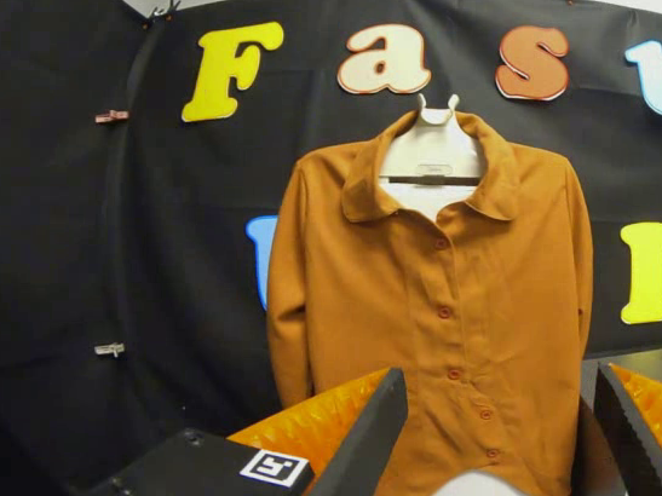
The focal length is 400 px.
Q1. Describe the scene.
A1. A rust-orange collared shirt with buttons down the front hangs on a white form against black cloth. Colourful cut-out letters are fixed to the cloth, and a few small clips hold it on the left. Two open gripper fingers with orange inner parts reach in from the bottom.

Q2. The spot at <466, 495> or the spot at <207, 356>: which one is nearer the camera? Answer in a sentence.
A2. The closer one is the spot at <466, 495>.

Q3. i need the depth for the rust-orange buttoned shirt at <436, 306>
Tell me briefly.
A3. Roughly 48.2 centimeters from the viewpoint.

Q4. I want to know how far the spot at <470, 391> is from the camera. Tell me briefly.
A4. Approximately 46.5 centimeters.

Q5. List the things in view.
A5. Shirt, white form, black cloth, colourful letters, clips, gripper fingers

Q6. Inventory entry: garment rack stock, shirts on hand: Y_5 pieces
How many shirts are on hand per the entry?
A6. The entry lists Y_5 pieces on hand.

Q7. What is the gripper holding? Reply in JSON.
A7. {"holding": null}

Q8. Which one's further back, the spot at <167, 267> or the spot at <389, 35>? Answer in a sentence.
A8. I think the spot at <167, 267>.

